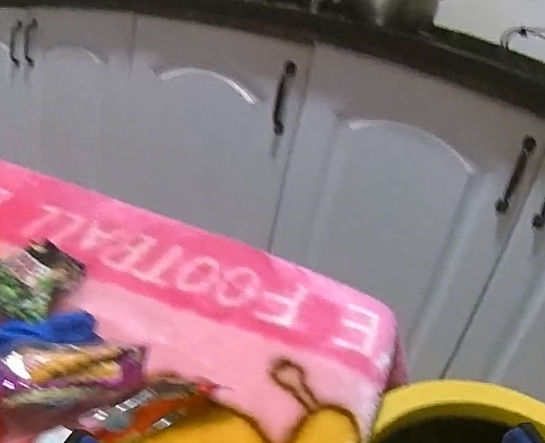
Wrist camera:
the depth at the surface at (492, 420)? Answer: 34.2 cm.
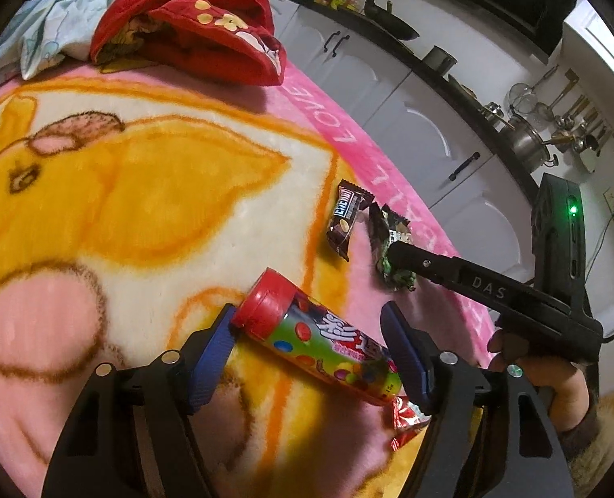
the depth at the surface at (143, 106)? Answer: 14.5 cm.
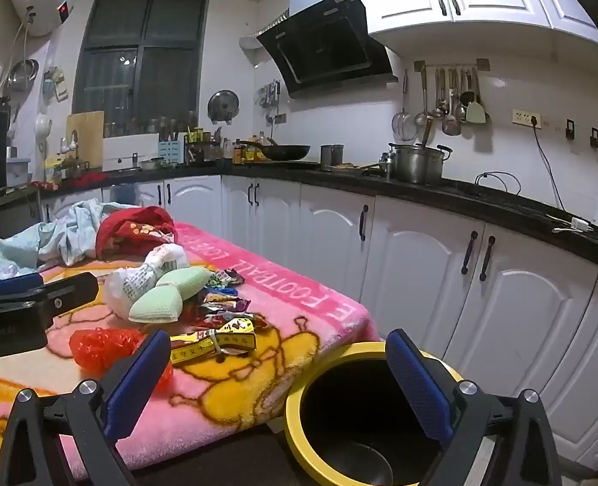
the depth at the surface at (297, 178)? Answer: 114.9 cm.
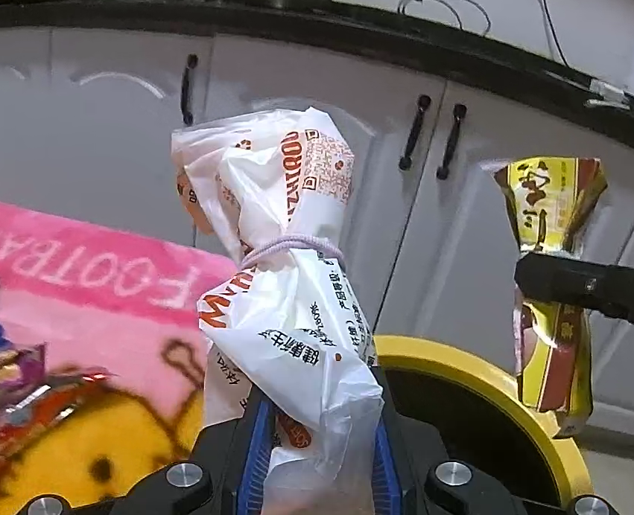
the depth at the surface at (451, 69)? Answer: 62.6 cm.
